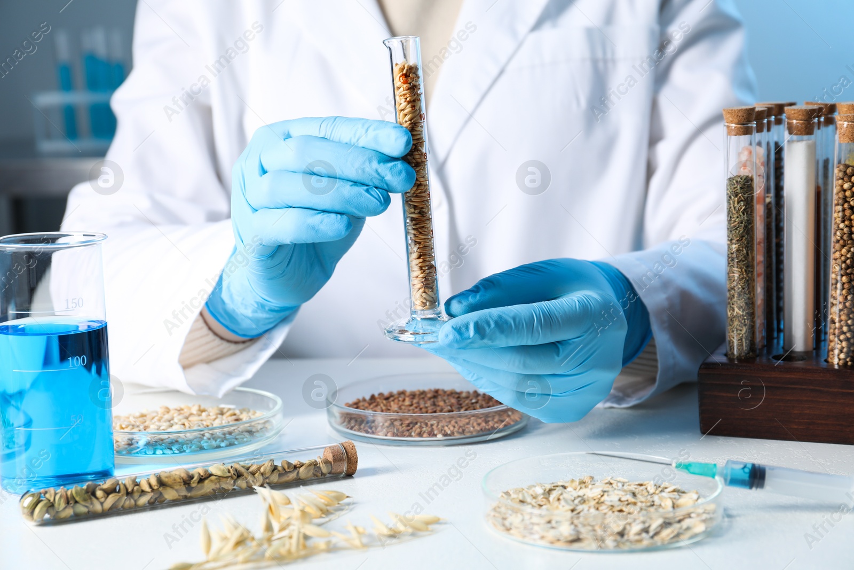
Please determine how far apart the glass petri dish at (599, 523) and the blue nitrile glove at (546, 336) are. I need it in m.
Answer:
0.111 m
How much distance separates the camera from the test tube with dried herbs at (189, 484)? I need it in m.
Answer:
0.481 m
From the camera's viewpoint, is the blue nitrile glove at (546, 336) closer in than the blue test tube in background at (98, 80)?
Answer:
yes
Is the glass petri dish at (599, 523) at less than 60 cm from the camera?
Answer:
yes
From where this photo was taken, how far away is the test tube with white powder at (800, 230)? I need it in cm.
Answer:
54.9 cm
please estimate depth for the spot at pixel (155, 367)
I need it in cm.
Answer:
61.2 cm
